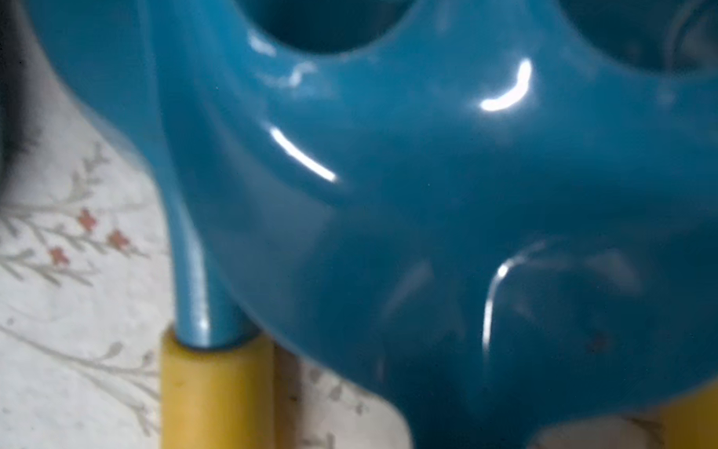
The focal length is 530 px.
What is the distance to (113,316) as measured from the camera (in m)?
0.12

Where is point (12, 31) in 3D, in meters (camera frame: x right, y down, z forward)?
(-0.056, -0.030, 0.102)

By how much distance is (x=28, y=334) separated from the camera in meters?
0.12

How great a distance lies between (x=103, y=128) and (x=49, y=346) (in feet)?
0.17

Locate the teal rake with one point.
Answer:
(501,177)

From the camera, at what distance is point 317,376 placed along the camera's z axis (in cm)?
10.9

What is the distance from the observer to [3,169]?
0.369 ft

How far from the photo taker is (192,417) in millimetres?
94

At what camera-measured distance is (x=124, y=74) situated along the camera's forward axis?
0.282ft

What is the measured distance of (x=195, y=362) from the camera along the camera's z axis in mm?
92

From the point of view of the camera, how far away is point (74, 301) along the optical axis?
117mm

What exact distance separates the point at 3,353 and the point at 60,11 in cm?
7.1

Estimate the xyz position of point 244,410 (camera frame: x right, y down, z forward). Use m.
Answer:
(-0.018, 0.029, 0.094)
